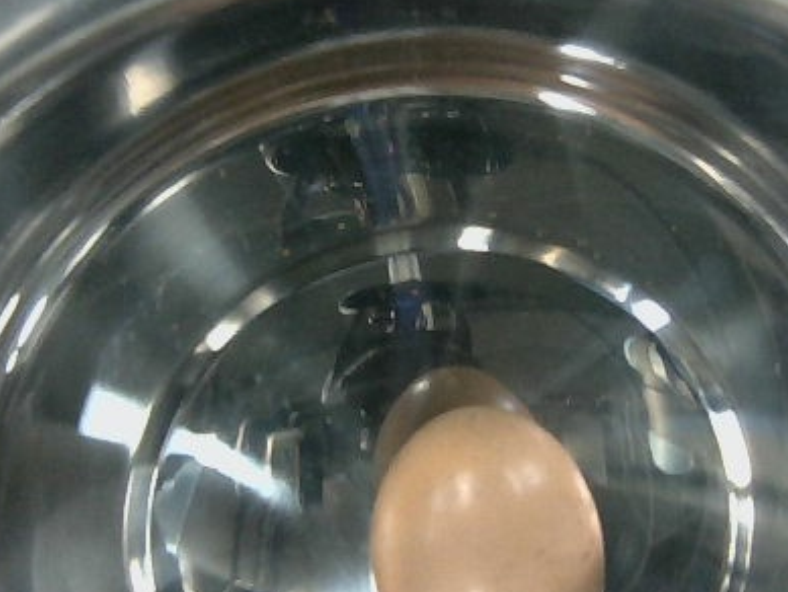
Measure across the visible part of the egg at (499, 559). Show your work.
True size: about 4.1 cm
Endpoints: (371, 559), (602, 559)
Size in the image = 602 - 371 = 231 px
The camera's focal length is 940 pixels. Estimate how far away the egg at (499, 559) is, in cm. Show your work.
Depth = focal length * true size / size in the image = 940 * 4.1 / 231 = 16.7 cm
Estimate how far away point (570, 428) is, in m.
0.197
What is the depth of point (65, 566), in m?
0.176
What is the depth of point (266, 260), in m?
0.185
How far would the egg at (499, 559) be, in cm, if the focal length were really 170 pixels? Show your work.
Depth = focal length * true size / size in the image = 170 * 4.1 / 231 = 3.0 cm
